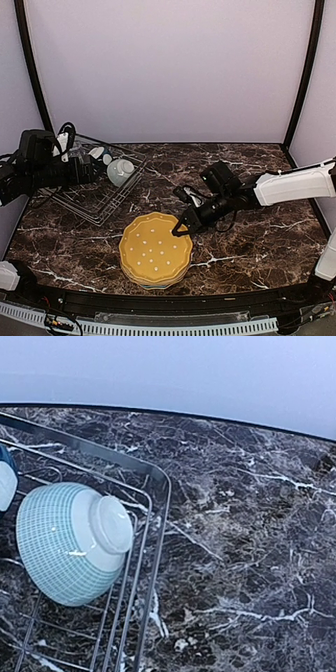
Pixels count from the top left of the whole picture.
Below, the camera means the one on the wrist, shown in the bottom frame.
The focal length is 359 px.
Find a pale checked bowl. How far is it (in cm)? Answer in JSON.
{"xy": [70, 544], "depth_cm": 26.2}
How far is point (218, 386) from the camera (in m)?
0.584
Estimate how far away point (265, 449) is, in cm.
62.9
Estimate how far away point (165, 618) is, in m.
0.381
